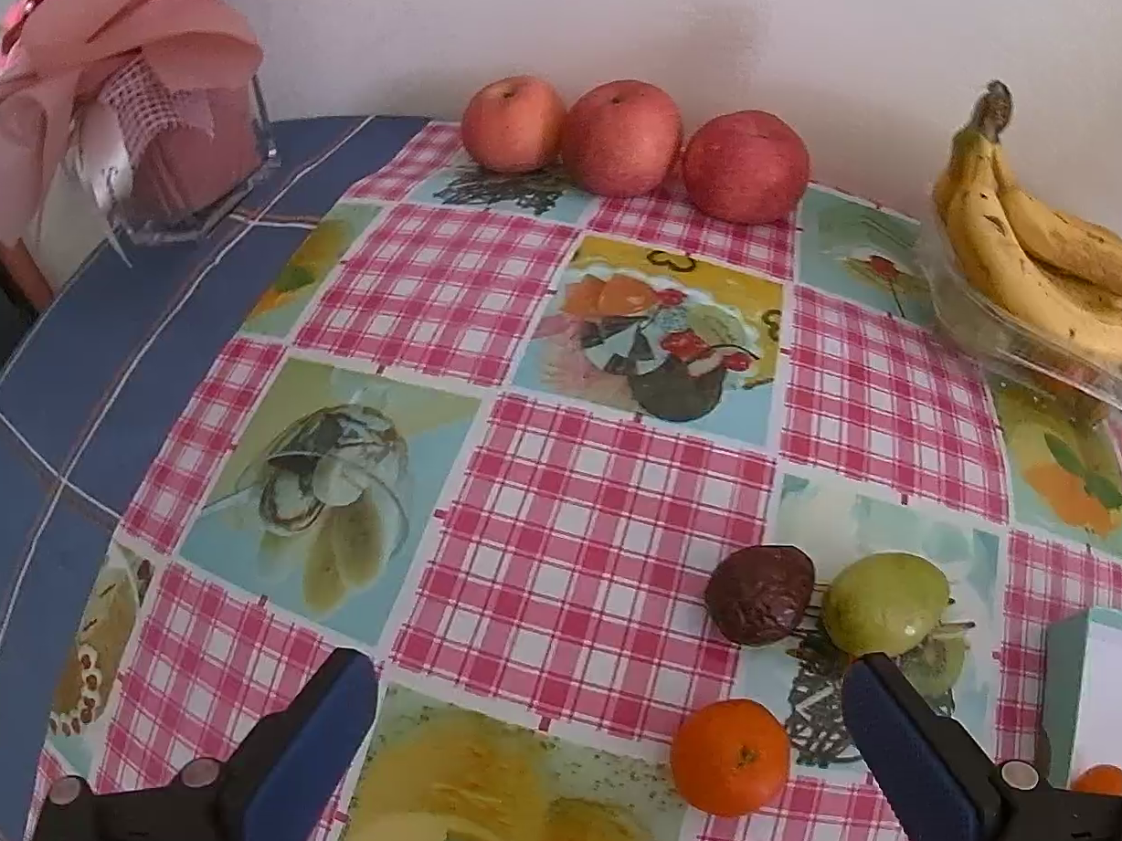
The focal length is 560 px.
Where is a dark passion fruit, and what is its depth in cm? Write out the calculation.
Pixel: (757, 595)
Opposite edges: (759, 544), (759, 646)
Size in pixels = 646 - 544 = 102 px
Physical size ≈ 3.2 cm
Distance = focal length · physical size / size in pixels = 560 · 3.2 / 102 = 17.6 cm
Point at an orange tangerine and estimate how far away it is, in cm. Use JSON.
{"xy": [730, 757], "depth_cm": 14.0}
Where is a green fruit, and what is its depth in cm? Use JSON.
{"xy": [888, 602], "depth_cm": 15.9}
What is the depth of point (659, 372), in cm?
23.1
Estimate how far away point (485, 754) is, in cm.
16.3
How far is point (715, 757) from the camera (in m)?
0.14
